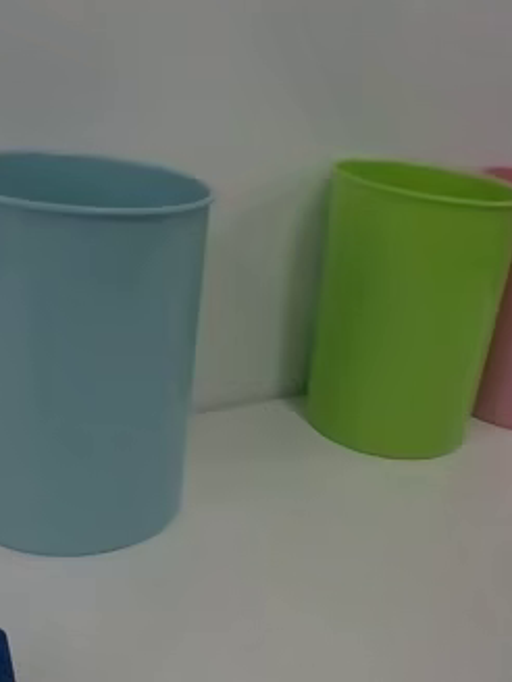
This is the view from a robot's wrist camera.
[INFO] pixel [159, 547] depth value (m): 0.54
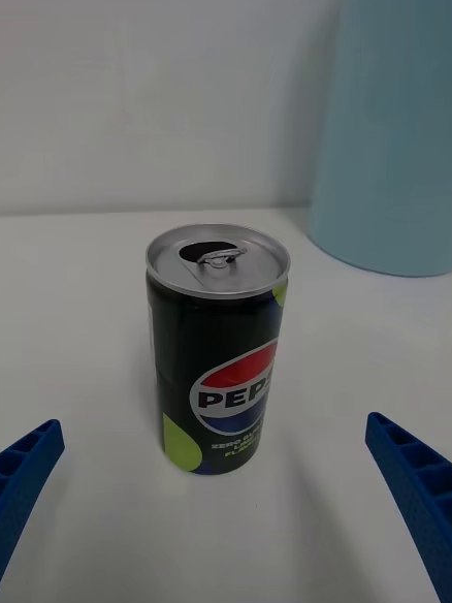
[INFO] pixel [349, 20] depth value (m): 0.30
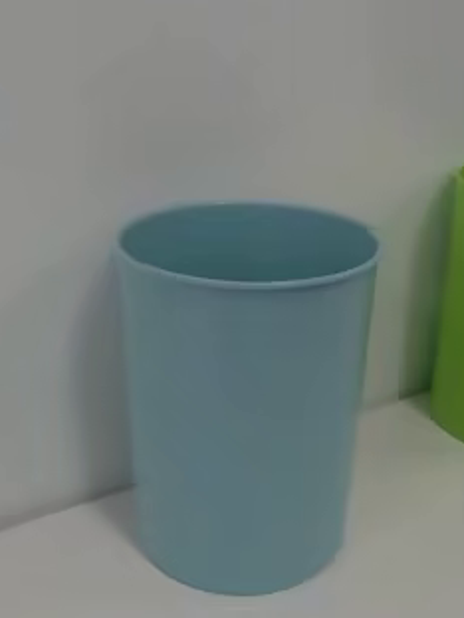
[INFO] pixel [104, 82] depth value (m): 0.50
